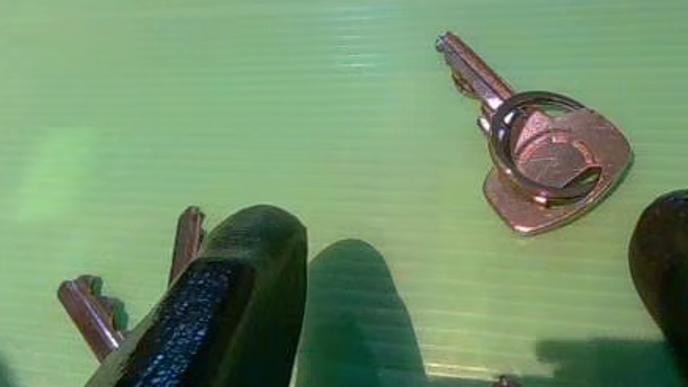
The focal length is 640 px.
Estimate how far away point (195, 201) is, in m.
0.129
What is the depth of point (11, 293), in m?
0.127
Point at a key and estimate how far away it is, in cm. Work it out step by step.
Position in the image: (558, 163)
Endpoints: (484, 192), (538, 93)
Apparent span = sqrt((538 - 484)^2 + (192 - 93)^2) = 113 px
Real span: about 2.1 cm
Distance = focal length * real span / apparent span = 640 * 2.1 / 113 = 11.9 cm
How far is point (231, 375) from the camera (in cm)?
6.4
